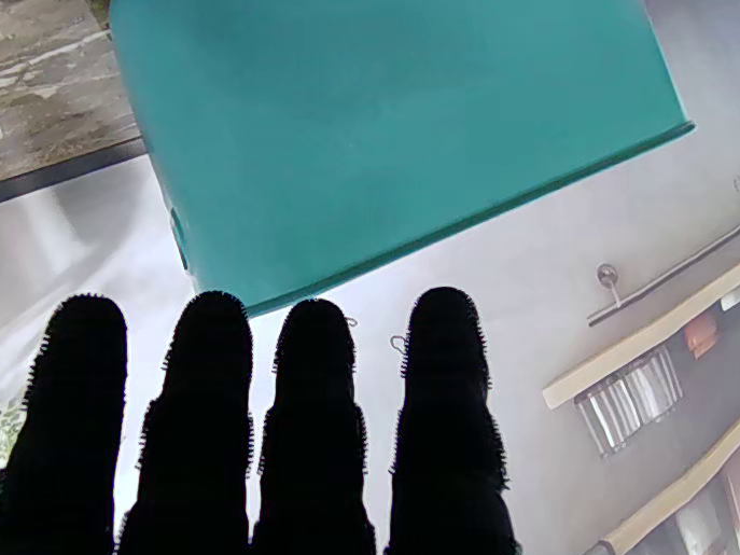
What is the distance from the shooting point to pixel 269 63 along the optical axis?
0.222 meters

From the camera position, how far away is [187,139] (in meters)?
0.225

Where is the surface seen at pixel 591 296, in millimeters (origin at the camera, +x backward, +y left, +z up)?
(-778, -277, -26)

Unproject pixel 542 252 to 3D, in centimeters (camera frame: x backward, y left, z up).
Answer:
(-75.6, -20.9, 3.0)

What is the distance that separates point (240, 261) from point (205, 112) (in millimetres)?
58

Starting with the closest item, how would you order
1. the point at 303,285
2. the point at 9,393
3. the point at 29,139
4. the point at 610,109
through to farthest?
the point at 303,285 < the point at 610,109 < the point at 29,139 < the point at 9,393

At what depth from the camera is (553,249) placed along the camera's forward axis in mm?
763

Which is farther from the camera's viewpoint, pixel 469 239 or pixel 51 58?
pixel 469 239

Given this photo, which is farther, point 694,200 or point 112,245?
point 694,200

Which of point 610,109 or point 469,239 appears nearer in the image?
point 610,109

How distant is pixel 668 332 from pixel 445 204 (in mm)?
711

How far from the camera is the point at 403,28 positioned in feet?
0.773

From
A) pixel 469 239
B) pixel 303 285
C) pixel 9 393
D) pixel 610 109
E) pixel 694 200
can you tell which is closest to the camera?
pixel 303 285

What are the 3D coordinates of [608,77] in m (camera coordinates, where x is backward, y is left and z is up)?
(-0.263, -0.099, 0.084)

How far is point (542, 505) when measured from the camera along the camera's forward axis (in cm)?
72.2

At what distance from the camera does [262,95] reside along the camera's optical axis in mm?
222

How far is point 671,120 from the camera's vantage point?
0.891 feet

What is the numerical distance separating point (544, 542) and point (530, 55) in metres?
0.639

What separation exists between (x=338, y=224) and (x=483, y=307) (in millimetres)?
515

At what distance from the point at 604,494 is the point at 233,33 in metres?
0.736

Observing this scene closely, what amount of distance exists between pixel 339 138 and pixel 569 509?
2.170 feet

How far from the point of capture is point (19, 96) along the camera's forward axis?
11.85 inches

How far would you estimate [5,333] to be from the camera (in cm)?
49.4
